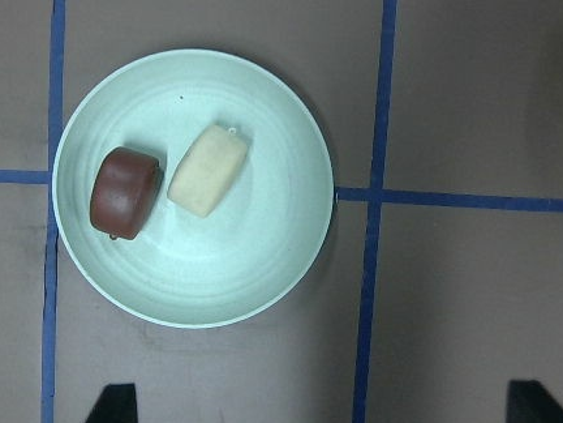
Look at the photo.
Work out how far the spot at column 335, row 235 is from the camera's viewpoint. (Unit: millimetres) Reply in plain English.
Its depth is about 461 millimetres.
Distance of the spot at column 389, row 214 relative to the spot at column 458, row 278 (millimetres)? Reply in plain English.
About 73 millimetres.
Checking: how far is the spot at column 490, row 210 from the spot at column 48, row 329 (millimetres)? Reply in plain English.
Looks like 351 millimetres.
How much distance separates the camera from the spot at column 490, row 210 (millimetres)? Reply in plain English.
Roughly 459 millimetres.
